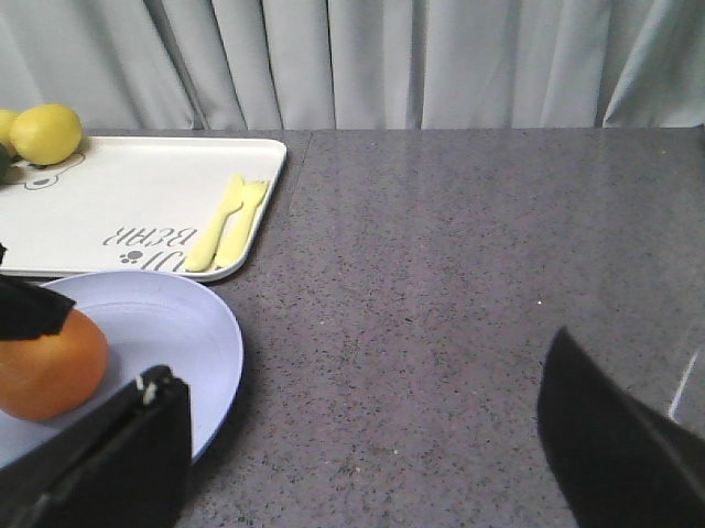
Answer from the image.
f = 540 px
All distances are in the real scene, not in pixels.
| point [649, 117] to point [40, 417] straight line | 0.727 m |
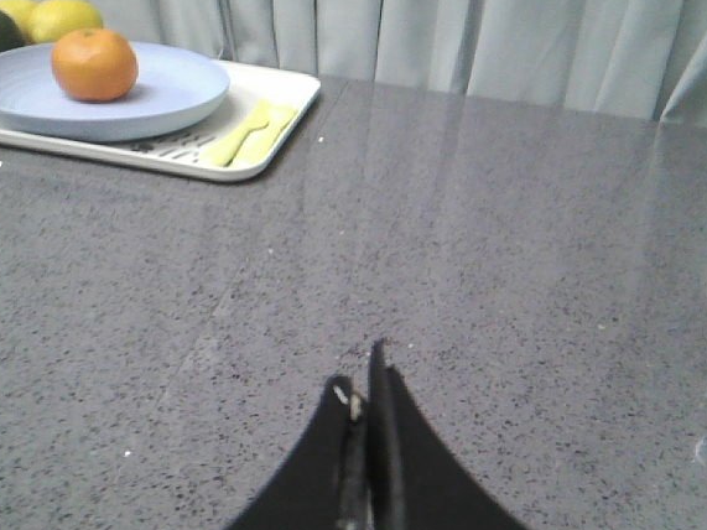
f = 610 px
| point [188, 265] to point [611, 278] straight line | 0.280 m |
